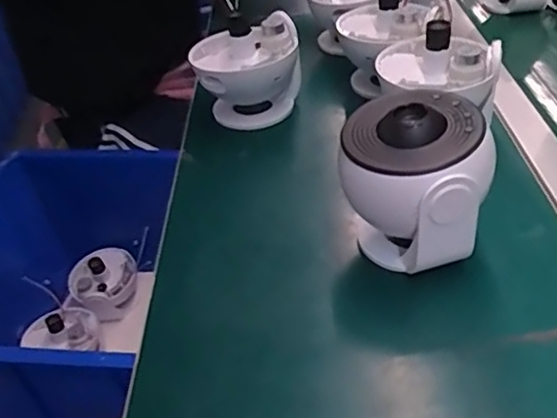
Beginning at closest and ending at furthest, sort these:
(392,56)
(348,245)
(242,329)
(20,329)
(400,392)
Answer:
(400,392) → (242,329) → (348,245) → (392,56) → (20,329)

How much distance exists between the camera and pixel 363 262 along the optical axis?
0.472m

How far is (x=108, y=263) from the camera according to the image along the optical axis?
3.415 ft

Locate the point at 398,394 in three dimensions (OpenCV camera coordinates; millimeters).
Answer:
(81, 126, 383)

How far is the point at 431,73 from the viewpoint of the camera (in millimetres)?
560

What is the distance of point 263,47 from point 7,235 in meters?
0.647

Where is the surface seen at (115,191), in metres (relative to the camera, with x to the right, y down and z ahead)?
(-0.282, -0.030, 1.030)

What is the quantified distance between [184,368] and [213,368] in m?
0.021

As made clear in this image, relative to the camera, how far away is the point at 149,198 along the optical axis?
102.7 cm

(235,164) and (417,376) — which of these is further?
(235,164)

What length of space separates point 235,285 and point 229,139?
0.768 feet

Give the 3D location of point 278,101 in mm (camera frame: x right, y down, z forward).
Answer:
(1, -123, 664)

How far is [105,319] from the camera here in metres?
1.039

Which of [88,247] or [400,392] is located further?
[88,247]

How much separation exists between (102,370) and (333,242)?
1.024 ft

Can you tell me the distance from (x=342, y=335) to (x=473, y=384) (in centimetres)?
10.0

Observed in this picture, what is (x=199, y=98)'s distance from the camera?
0.704m

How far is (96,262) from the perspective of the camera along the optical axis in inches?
40.22

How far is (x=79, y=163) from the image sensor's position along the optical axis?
3.249 ft

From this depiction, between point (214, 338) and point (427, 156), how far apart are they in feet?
0.667

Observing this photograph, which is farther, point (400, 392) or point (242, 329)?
point (242, 329)

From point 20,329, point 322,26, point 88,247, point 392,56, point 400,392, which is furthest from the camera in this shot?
point 88,247

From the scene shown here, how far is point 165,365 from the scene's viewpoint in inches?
16.48
